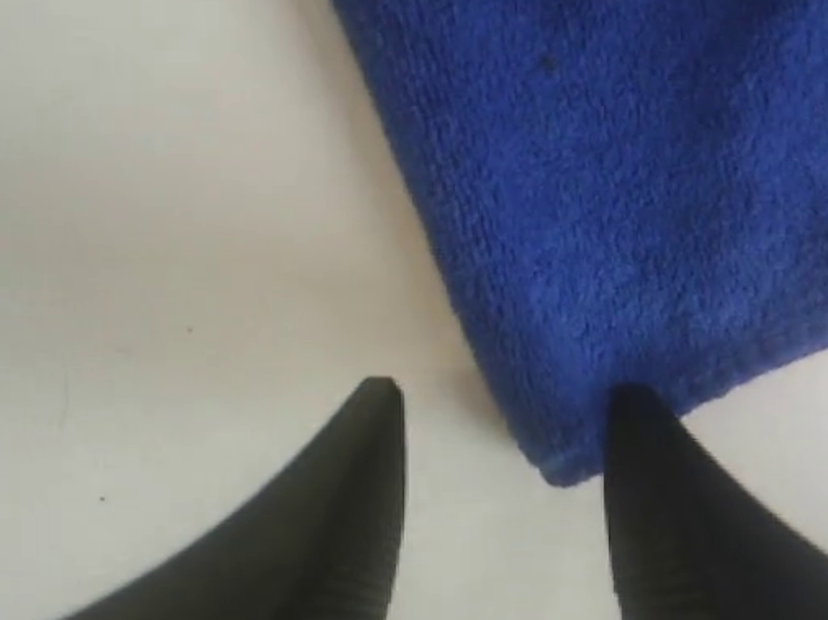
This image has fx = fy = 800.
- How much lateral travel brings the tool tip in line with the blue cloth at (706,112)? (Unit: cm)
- Close to 3.5 centimetres right.
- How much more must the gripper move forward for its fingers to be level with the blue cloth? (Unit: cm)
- Estimated 3.2 centimetres.
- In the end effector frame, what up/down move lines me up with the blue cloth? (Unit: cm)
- Should be 4.2 centimetres up.
